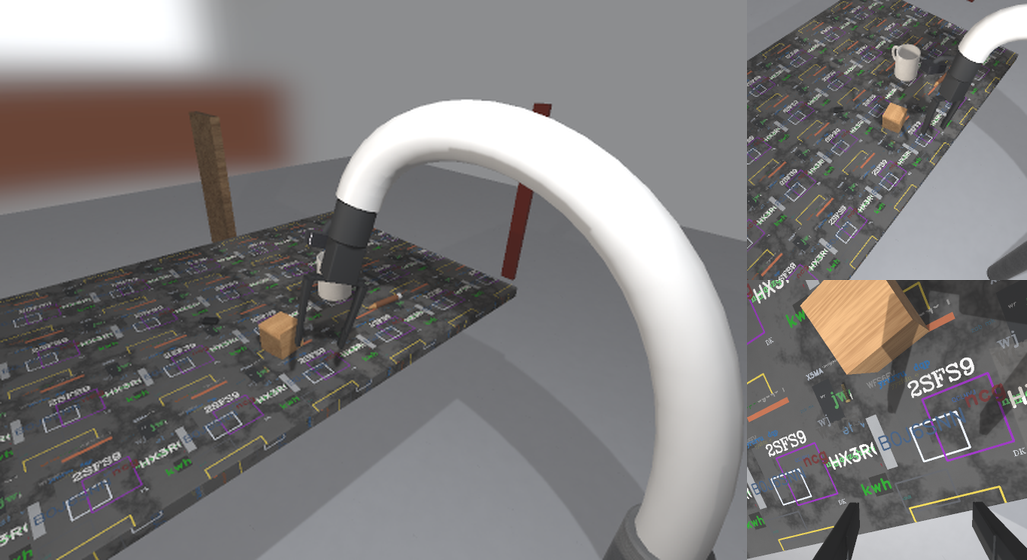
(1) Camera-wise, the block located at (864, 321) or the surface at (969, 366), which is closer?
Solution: the block located at (864, 321)
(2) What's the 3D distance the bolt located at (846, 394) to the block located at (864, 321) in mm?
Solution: approximately 88 millimeters
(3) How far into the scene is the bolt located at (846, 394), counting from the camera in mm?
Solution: approximately 236 millimeters
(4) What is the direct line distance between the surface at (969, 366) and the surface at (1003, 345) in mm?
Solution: approximately 28 millimeters
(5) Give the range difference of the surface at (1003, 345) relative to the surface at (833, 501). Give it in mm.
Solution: approximately -85 millimeters
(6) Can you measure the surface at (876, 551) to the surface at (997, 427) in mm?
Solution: approximately 1383 millimeters
